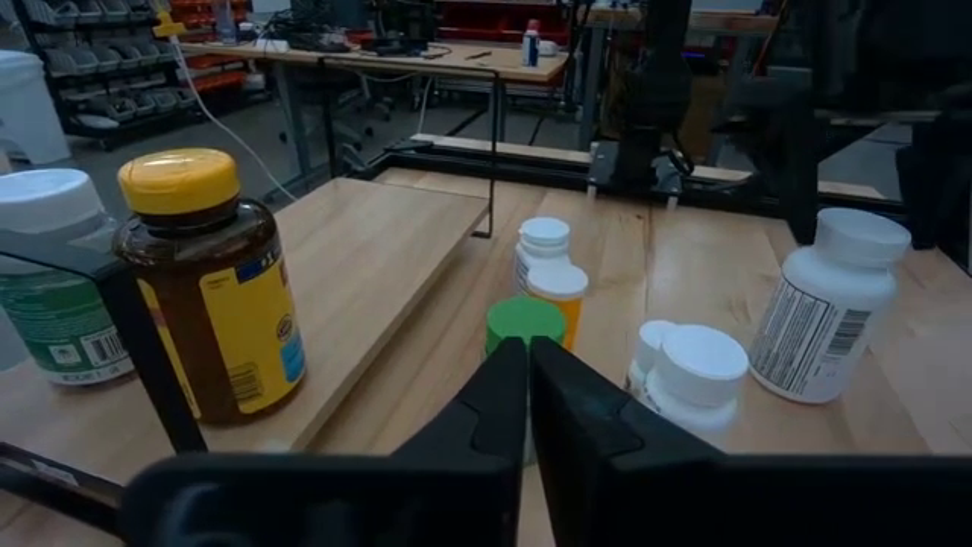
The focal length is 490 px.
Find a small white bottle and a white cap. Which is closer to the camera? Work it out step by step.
Small white bottle: pixel (836, 294), depth ≈ 30.9 cm
White cap: pixel (703, 362), depth ≈ 24.9 cm
Depths: 24.9 < 30.9
Closer: white cap
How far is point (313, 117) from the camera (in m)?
3.050
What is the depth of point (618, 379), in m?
0.375
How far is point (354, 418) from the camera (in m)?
0.334
